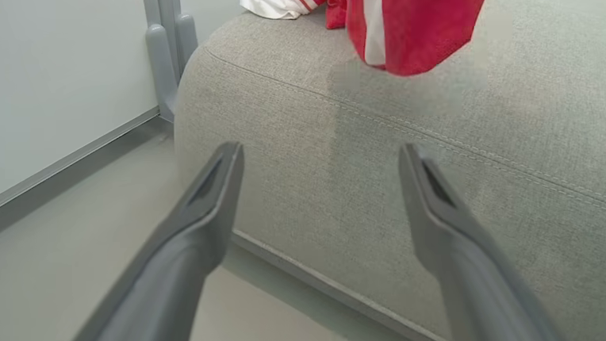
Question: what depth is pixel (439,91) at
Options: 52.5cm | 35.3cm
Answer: 35.3cm

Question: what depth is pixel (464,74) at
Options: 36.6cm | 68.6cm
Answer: 36.6cm

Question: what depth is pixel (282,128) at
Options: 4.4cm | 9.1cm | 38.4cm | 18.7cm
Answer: 38.4cm

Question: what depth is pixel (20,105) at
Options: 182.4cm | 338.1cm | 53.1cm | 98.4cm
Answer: 53.1cm

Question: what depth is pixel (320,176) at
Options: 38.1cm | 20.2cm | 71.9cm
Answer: 38.1cm

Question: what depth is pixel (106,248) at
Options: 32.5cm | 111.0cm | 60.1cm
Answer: 60.1cm

